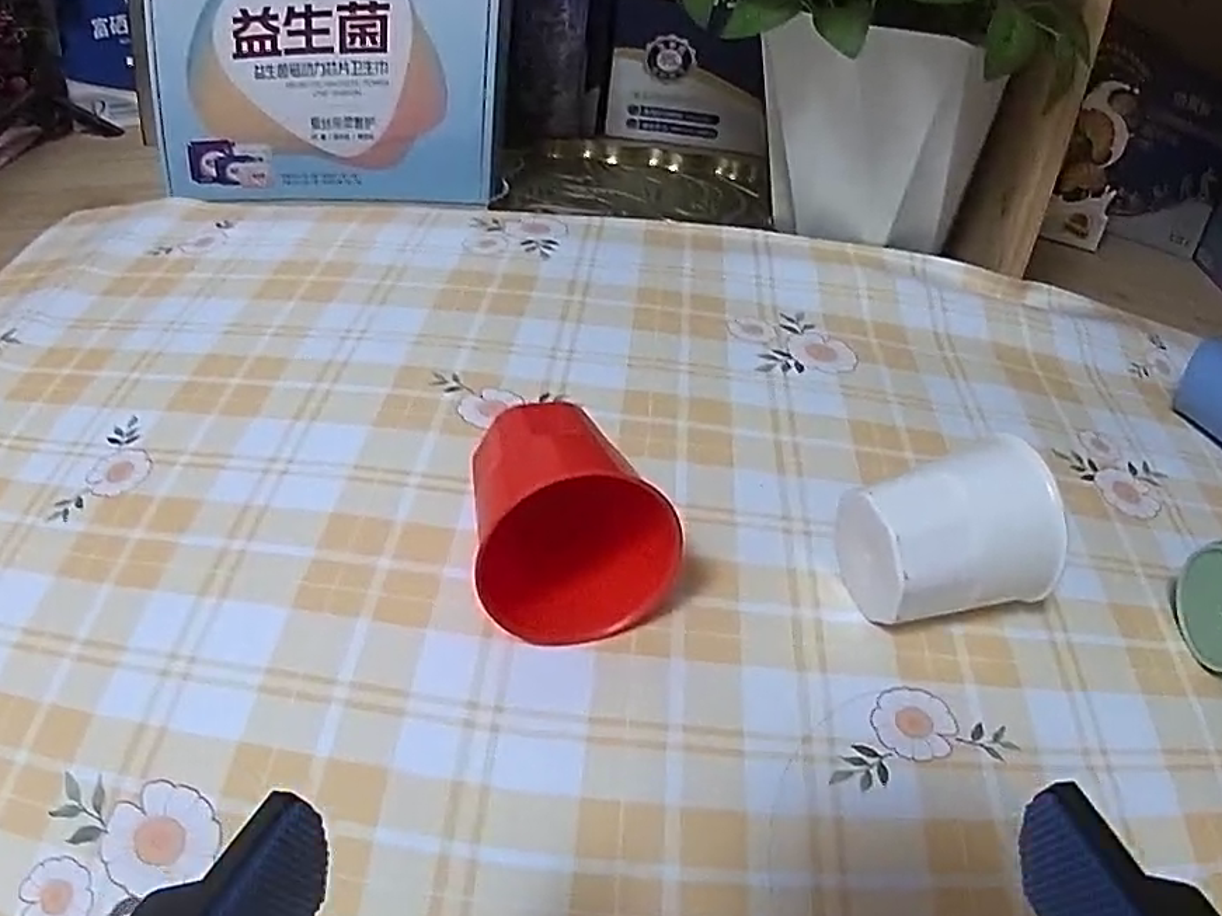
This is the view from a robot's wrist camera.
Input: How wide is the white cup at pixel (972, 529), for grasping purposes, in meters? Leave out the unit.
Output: 0.052
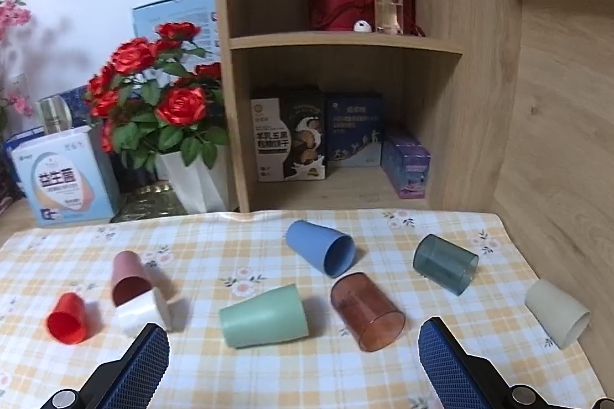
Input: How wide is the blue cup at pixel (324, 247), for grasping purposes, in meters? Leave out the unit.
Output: 0.065
